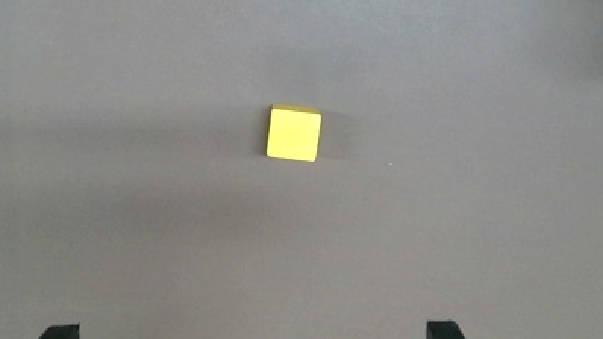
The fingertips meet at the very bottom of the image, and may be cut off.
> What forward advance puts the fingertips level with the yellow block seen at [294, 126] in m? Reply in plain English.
Looking down the gripper's axis, the fingertips are behind the yellow block seen at [294, 126] by 0.428 metres.
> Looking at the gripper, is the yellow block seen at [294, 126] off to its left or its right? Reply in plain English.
Compared with the jaws, the yellow block seen at [294, 126] is off to the right.
